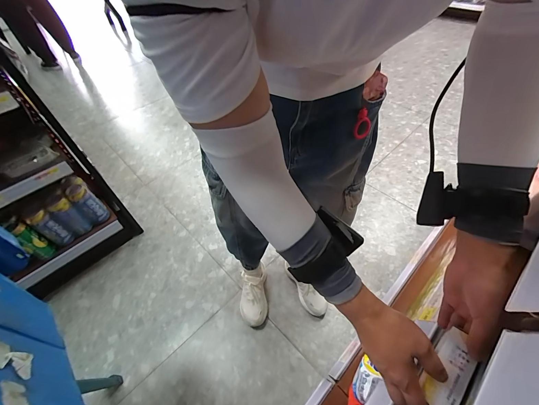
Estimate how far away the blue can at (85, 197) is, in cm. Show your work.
Opposite edges: (65, 178), (103, 222)
Actual span ≈ 21.2 cm
Span in the image = √((103 - 65)² + (222 - 178)²) = 58 px
Focal length ≈ 250 px
Distance = focal length × actual span / span in the image = 250 × 21.2 / 58 = 91.4 cm
